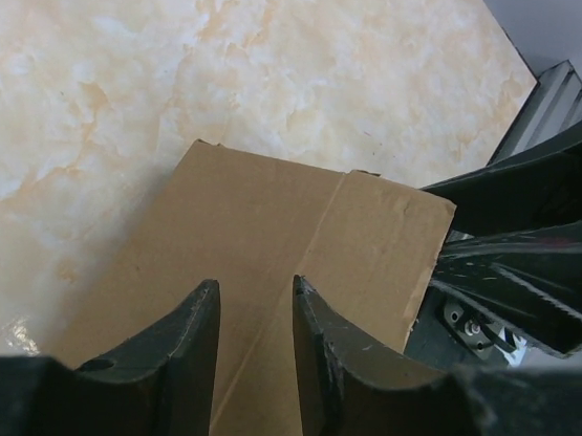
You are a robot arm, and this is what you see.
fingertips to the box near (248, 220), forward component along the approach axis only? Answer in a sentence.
Along where the gripper points, the separation between its tips and the box near (248, 220) is 2.1 in.
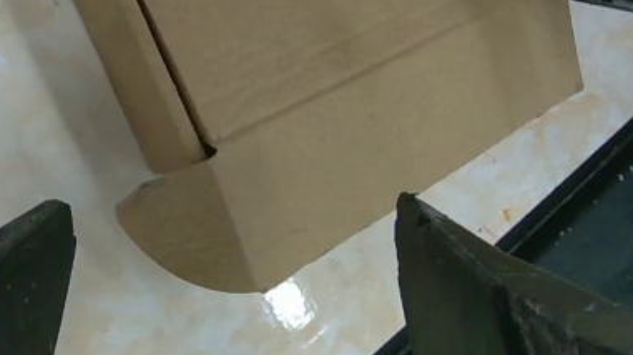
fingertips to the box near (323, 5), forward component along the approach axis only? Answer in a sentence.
Along where the gripper points, the separation between its tips and the box near (323, 5) is 3.7 in.
